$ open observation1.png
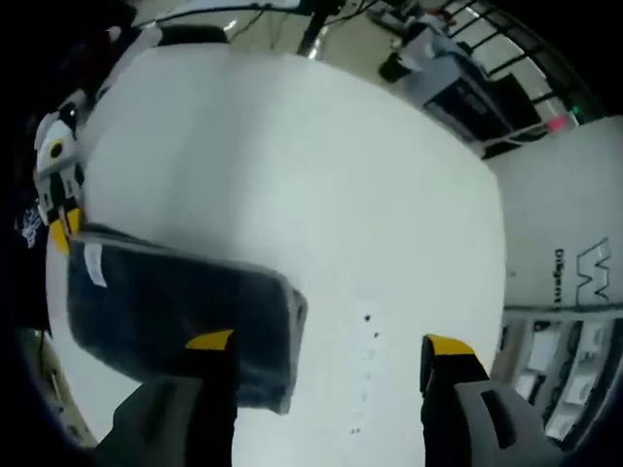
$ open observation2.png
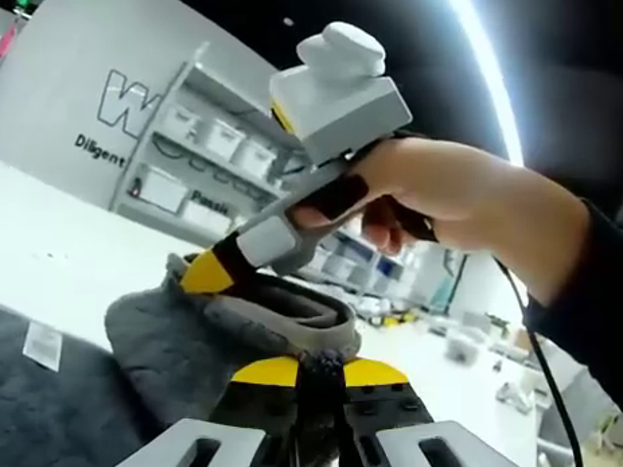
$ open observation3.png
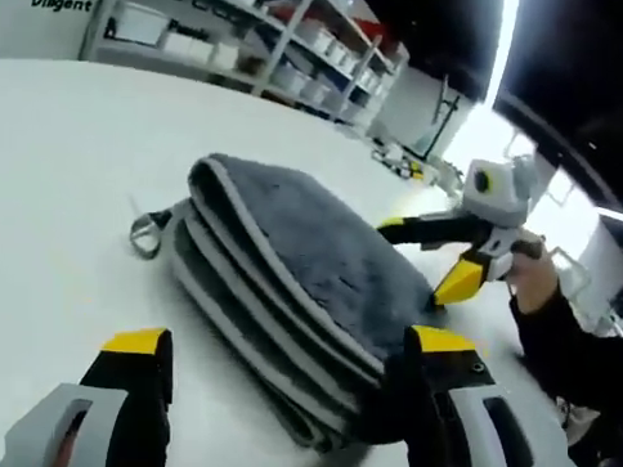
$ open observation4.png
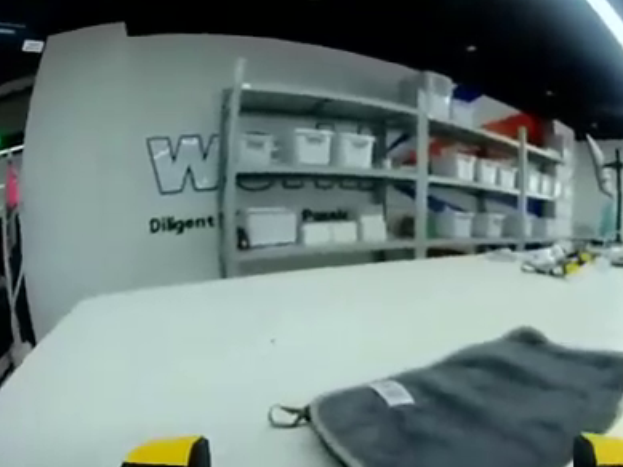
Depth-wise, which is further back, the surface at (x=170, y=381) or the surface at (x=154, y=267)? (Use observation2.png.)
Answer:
surface at (x=154, y=267)
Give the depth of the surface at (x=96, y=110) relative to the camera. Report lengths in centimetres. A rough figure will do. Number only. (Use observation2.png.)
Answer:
178
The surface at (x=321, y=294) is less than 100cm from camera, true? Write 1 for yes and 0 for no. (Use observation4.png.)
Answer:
1
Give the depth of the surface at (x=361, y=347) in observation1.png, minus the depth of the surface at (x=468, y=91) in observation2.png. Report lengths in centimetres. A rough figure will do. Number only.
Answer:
-214
